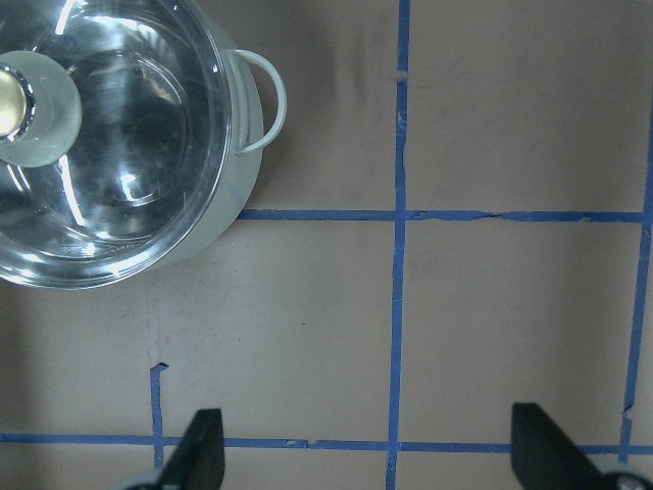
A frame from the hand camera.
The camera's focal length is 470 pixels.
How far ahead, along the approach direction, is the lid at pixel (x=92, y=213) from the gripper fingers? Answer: 10.1 in.
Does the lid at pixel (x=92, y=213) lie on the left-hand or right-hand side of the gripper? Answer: Left.
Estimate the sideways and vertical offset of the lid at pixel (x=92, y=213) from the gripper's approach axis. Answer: Left 8.6 in; up 2.4 in.
